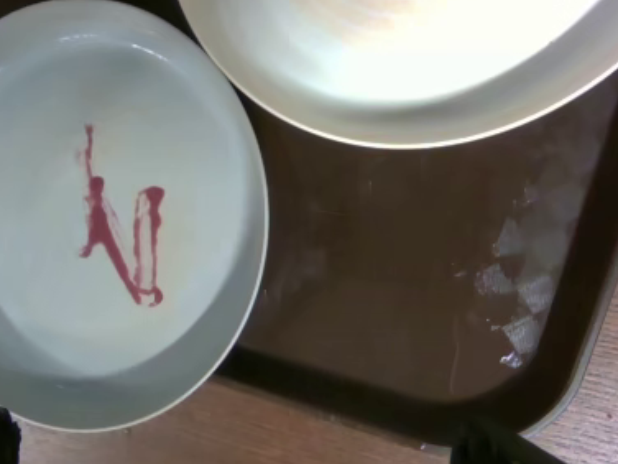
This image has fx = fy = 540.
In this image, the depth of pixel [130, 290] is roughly 23.4cm.
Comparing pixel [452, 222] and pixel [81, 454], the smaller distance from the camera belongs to pixel [452, 222].
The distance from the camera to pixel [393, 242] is 22.7cm.
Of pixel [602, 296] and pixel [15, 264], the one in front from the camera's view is pixel [602, 296].
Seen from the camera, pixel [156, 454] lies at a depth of 26.3cm.
